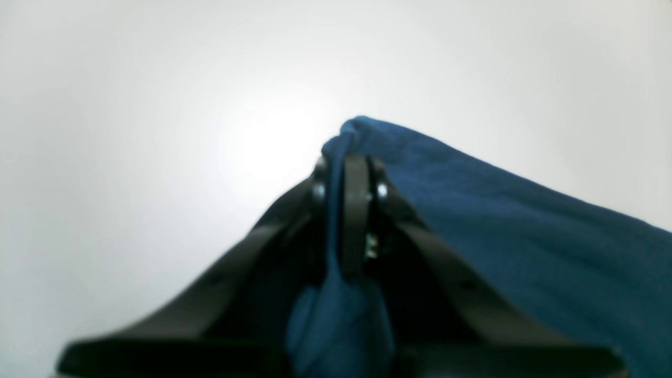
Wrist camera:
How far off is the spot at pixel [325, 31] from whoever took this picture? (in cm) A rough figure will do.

Roughly 15cm from the viewpoint.

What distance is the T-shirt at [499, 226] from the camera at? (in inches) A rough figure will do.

6in.

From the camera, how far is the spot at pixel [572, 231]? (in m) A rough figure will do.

0.15m, roughly.

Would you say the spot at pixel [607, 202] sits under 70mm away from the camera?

no

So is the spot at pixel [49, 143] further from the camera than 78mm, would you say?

yes

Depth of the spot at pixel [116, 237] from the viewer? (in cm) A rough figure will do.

It's about 10cm away.

